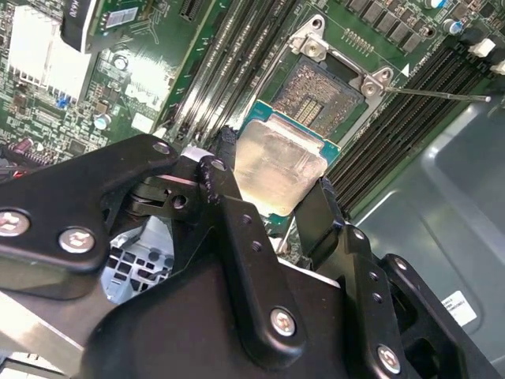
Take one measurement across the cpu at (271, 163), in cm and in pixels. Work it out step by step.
True size ~ 4.1 cm
Opposite edges: (237, 143), (311, 187)
Size in the image = sqrt((311 - 237)**2 + (187 - 143)**2) = 86 px
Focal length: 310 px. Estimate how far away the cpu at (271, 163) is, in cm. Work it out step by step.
Depth = focal length * true size / size in the image = 310 * 4.1 / 86 = 14.8 cm
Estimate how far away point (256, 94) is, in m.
0.207
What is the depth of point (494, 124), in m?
0.194
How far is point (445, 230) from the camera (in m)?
0.188
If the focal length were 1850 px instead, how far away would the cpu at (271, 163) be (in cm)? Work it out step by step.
Depth = focal length * true size / size in the image = 1850 * 4.1 / 86 = 88.2 cm
